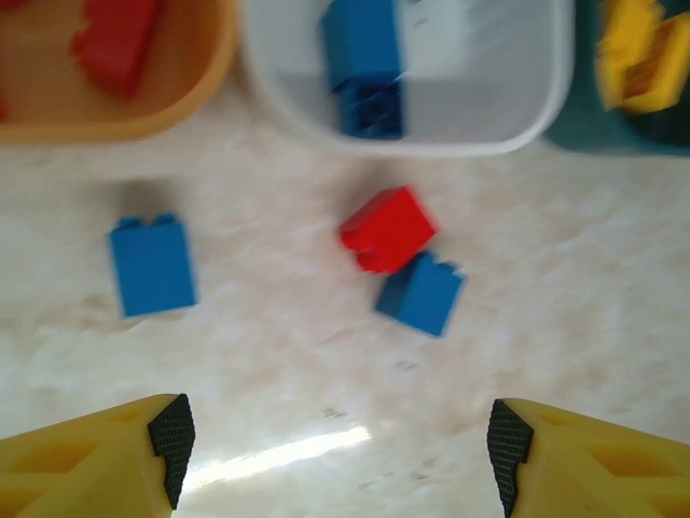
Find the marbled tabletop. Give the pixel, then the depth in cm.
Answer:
[561, 357], 31.4 cm

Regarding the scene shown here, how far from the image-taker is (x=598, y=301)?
12.75 inches

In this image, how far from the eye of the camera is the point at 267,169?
9.06 inches

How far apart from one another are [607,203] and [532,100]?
149 millimetres

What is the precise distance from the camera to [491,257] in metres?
0.285

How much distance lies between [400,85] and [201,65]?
102mm

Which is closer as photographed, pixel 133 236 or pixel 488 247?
pixel 133 236

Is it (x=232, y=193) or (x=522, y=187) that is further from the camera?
(x=522, y=187)

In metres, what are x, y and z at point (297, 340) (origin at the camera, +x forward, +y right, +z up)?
(0.242, -0.023, -0.044)

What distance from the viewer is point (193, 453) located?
225 millimetres

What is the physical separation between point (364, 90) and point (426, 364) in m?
0.169

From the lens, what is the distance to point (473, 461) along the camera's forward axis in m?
0.291

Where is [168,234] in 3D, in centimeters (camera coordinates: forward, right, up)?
(18.5, -7.4, 1.2)

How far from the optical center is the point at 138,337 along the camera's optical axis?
0.213 meters

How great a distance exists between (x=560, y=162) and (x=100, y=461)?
32.5 centimetres

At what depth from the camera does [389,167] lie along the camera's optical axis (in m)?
0.255

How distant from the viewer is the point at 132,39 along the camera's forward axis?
17.3cm

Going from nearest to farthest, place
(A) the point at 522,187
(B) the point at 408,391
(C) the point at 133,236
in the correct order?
(C) the point at 133,236 → (B) the point at 408,391 → (A) the point at 522,187
